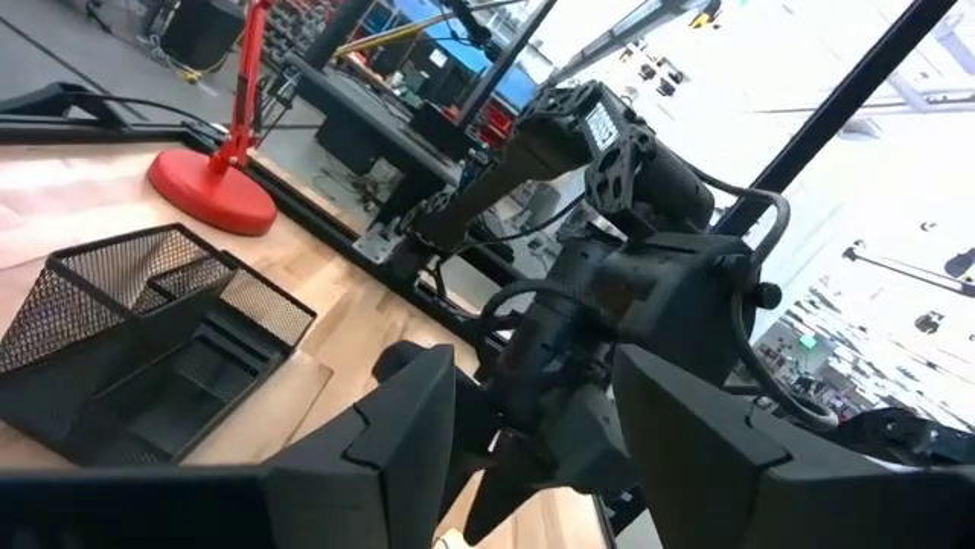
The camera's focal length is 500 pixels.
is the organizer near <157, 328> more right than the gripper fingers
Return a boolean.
false
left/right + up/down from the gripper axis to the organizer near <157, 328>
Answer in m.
0.227 m left, then 0.082 m down
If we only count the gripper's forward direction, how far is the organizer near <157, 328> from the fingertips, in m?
0.189 m
